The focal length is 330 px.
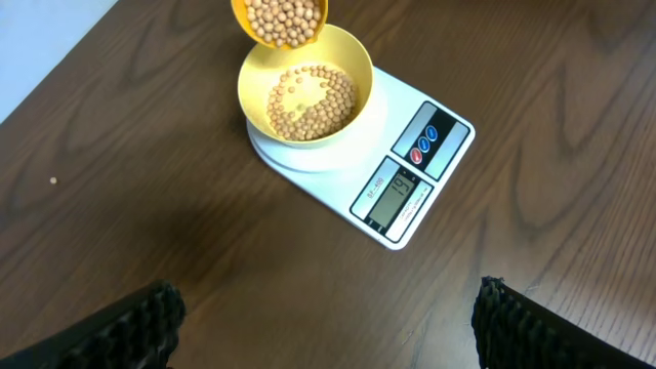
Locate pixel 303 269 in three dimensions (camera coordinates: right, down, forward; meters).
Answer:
(-0.026, 0.081, 0.321)

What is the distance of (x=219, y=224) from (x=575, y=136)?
377 mm

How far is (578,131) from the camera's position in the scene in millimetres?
342

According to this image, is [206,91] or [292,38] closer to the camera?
[292,38]

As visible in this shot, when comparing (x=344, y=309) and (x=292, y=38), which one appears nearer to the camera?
(x=292, y=38)

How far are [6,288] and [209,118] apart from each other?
27.0cm

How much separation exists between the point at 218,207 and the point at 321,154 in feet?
0.409

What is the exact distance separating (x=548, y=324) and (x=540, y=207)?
0.295m

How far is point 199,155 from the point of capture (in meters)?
0.366

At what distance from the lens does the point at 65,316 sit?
0.326 meters

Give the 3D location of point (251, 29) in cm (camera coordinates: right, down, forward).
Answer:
(-5.7, -11.2, 23.9)

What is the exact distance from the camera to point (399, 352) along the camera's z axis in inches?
11.54

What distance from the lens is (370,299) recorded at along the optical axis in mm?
308

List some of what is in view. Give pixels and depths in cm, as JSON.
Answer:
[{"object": "display", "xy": [392, 200], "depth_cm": 31.6}]

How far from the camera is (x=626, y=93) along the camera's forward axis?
13.79 inches

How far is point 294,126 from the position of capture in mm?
315

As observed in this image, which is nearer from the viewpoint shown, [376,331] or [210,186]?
[376,331]

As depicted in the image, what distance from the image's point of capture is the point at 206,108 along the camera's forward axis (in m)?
0.384
